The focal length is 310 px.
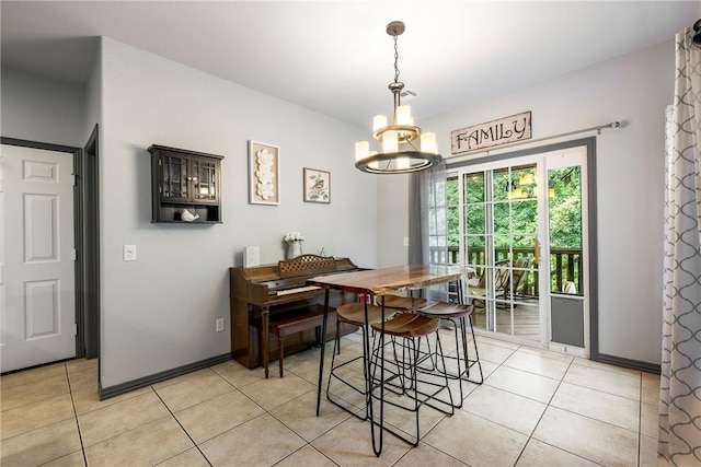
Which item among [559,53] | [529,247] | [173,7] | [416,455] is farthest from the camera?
[529,247]

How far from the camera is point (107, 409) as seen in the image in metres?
2.20

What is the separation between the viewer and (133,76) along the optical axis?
250 centimetres

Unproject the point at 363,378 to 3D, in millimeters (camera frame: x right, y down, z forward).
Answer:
(106, 1226, 2605)

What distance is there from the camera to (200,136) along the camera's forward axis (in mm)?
2885

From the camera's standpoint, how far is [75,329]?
310 centimetres

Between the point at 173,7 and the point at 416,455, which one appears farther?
the point at 173,7

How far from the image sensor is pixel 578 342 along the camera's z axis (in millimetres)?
3041

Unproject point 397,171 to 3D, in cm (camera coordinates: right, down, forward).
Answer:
(37, -50, 246)

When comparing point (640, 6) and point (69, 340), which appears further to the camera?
point (69, 340)

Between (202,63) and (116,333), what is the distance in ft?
7.80

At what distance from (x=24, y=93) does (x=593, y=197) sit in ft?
17.5

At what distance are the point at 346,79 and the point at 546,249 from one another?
2.69 m

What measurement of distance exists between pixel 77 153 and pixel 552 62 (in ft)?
15.3

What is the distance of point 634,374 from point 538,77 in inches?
113

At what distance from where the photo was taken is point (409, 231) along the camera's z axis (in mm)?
4168

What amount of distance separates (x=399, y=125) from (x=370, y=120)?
2184 millimetres

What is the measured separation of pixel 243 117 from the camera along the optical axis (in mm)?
3199

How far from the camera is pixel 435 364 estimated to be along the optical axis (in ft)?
8.86

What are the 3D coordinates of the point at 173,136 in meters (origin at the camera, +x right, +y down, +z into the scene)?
(-1.55, -0.86, 2.71)

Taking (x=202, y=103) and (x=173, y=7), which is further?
(x=202, y=103)

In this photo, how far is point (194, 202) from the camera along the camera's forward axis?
2.70m

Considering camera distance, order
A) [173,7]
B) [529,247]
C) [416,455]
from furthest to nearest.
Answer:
[529,247] > [173,7] > [416,455]
